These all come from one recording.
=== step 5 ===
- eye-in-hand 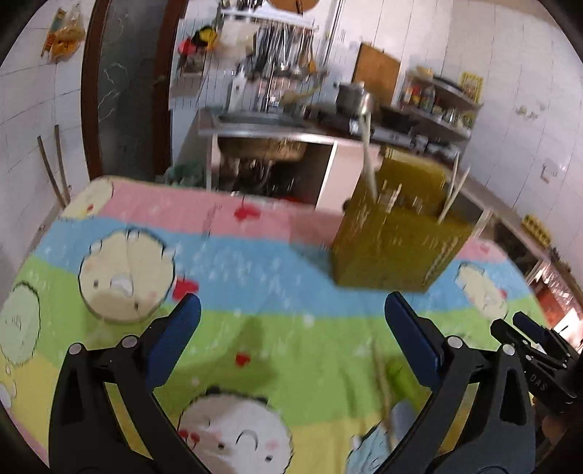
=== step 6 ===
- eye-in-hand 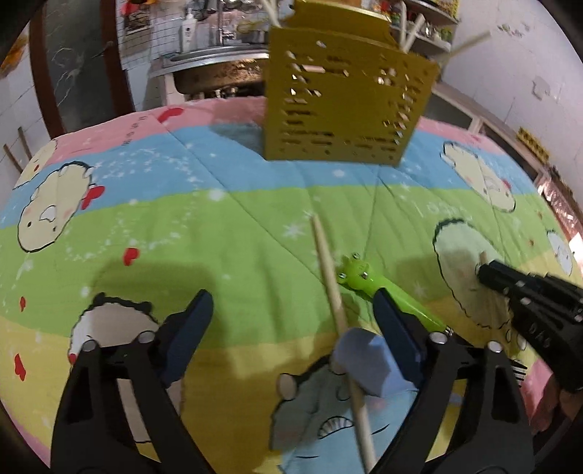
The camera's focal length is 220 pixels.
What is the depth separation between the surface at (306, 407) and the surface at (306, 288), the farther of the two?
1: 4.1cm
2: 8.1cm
1
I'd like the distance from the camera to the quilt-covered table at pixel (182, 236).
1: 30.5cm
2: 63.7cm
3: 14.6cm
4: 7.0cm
3
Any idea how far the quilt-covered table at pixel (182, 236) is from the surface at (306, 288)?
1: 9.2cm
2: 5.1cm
1
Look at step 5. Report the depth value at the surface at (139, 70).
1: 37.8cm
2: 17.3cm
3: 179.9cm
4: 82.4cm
4
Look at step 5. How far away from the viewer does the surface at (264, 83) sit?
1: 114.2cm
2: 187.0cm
1
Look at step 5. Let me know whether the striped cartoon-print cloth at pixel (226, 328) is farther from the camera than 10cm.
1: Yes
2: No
1
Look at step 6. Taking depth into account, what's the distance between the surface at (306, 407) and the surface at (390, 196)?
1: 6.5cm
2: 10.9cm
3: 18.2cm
3
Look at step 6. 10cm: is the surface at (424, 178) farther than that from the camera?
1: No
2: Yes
2
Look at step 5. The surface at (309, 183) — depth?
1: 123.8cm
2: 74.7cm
1
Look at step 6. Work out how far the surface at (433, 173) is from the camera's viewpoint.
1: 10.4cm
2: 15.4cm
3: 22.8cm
3
